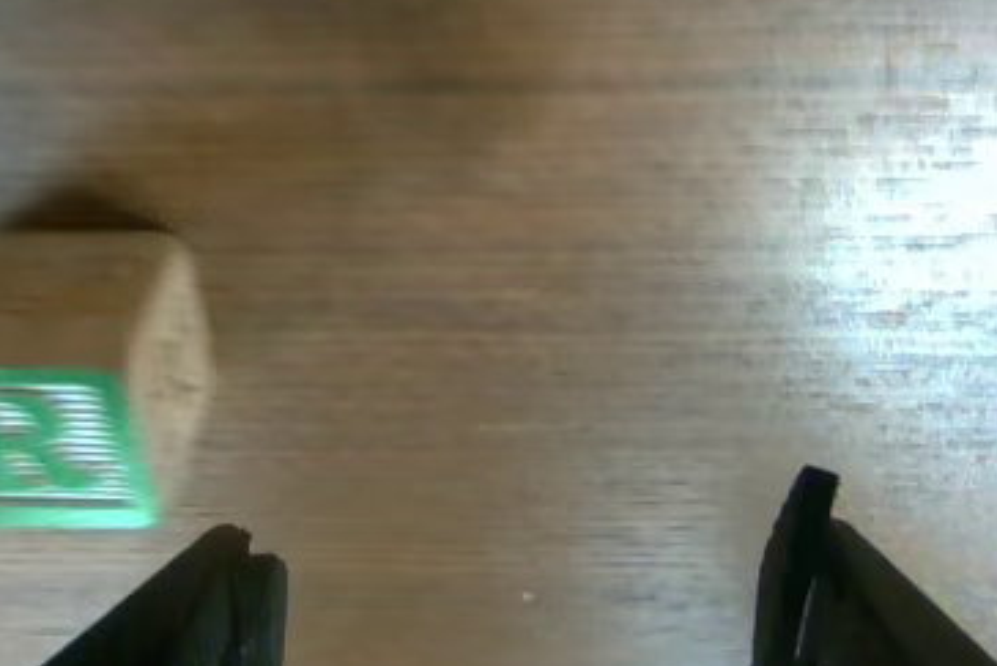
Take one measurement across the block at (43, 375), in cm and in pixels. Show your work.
Physical span ≈ 4.0 cm
Edge pixels: (43, 234), (43, 524)
Apparent span = 524 − 234 = 290 px
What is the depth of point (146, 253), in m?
0.126
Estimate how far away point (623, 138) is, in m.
0.122
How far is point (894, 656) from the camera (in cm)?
6.5
